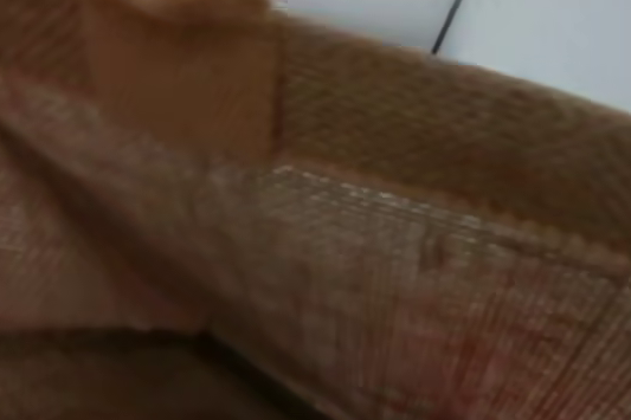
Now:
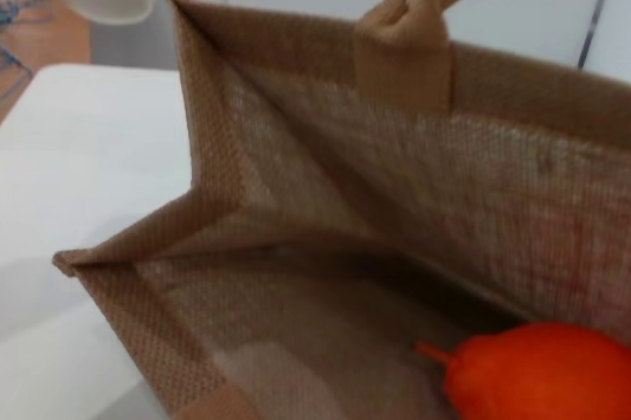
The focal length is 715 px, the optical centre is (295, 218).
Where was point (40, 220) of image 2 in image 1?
out of view
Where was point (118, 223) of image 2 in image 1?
out of view
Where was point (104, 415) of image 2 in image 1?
out of view
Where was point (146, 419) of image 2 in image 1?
out of view
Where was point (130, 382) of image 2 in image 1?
out of view
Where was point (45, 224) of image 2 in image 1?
out of view
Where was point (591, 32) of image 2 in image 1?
out of view
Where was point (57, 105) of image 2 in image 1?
out of view
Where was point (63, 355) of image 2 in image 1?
out of view
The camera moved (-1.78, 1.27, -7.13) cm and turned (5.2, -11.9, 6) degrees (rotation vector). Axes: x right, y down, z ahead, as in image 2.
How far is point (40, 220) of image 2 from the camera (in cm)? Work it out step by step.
Same point in image 1: out of view, so can't triangulate
Depth by eye ≈ 46.7 cm
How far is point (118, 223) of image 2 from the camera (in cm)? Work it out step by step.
Same point in image 1: out of view, so can't triangulate
Depth by eye ≈ 47.4 cm
